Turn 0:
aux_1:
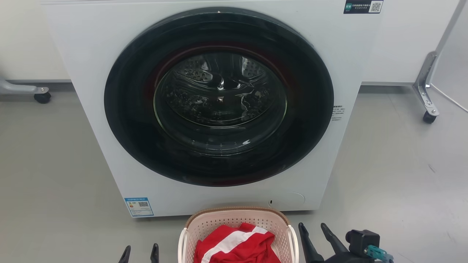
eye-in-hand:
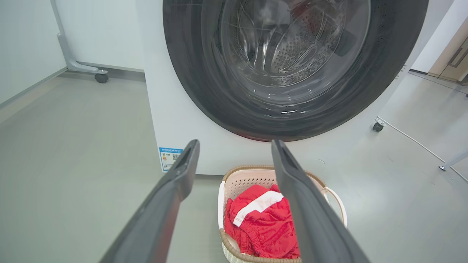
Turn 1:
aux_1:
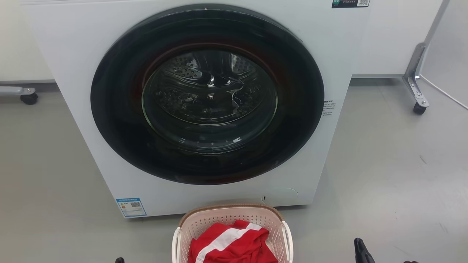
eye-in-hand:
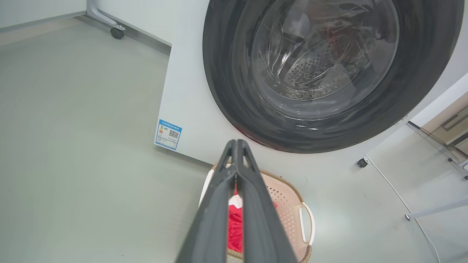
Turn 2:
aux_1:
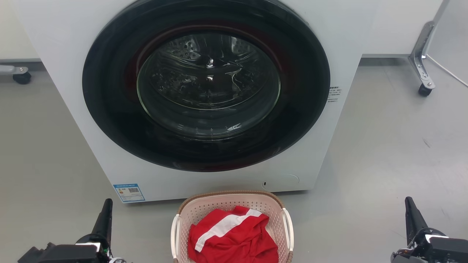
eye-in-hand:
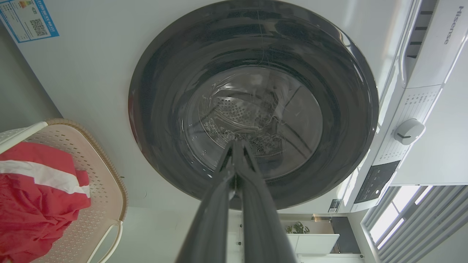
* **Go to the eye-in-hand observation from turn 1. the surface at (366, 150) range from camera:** 508 millimeters
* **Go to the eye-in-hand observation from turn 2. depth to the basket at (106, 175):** 414 millimeters
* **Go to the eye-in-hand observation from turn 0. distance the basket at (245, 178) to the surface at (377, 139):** 1065 millimeters
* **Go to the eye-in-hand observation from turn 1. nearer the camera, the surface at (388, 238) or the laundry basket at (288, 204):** the laundry basket at (288, 204)
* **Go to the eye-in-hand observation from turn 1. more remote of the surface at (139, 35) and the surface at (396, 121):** the surface at (139, 35)
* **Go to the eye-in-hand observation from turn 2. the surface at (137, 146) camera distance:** 433 millimeters
